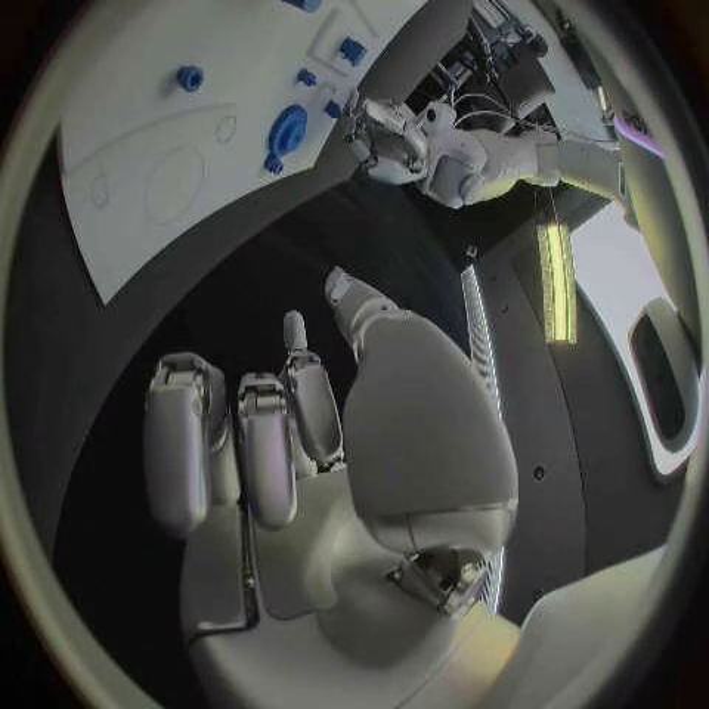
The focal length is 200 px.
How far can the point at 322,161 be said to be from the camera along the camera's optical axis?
383mm

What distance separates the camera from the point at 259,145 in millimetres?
173

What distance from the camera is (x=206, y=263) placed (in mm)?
254

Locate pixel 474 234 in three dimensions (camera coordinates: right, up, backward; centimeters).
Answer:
(169.5, 130.8, -219.1)

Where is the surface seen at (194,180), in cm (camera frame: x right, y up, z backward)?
(-14.7, 13.2, -12.7)

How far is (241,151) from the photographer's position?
156mm

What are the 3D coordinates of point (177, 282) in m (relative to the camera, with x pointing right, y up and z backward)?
(-0.238, 0.080, -0.209)

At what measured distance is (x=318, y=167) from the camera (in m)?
0.39

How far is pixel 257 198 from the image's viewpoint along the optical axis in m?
0.28

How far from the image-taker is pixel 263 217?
0.34 meters

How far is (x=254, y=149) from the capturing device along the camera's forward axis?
0.17 metres

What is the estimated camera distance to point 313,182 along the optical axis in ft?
1.44
